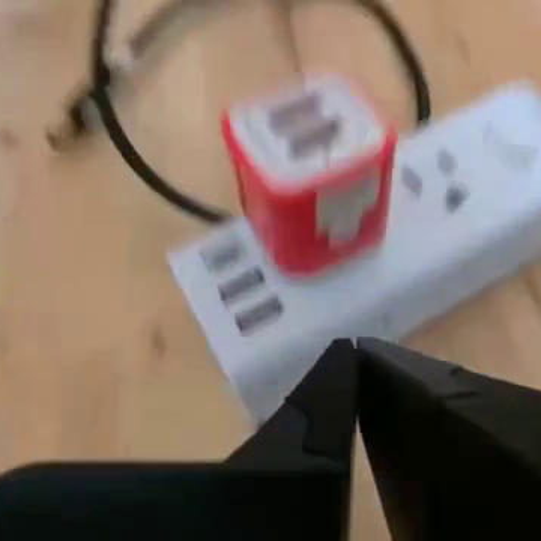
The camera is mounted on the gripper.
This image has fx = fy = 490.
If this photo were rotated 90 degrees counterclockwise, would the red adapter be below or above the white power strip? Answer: below
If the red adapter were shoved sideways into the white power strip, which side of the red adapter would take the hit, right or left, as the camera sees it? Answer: right
